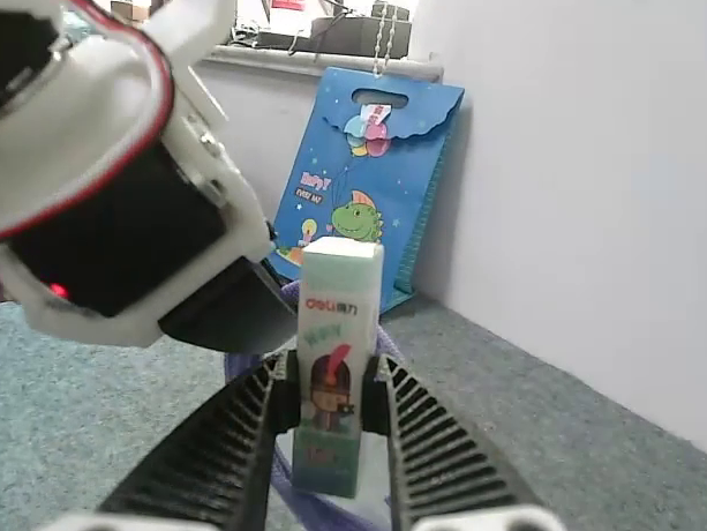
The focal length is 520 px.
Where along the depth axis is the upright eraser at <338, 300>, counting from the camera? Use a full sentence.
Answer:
The distance from the camera to the upright eraser at <338, 300> is 12.2 cm.
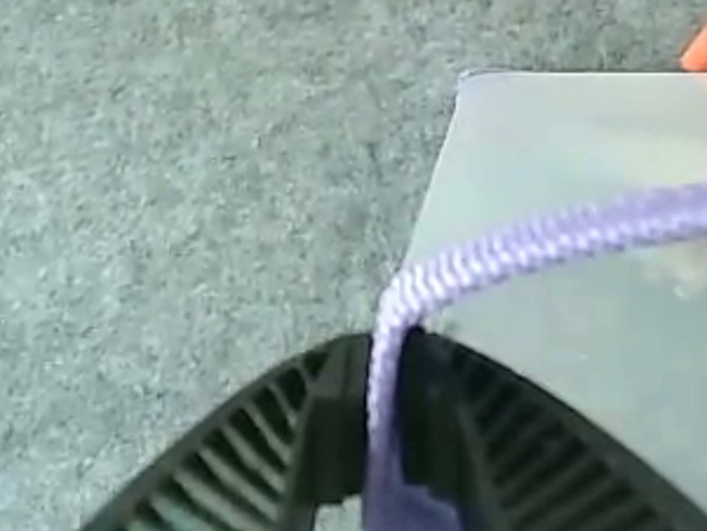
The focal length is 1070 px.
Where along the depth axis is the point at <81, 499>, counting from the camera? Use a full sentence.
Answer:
The distance from the camera to the point at <81, 499> is 28.9 cm.
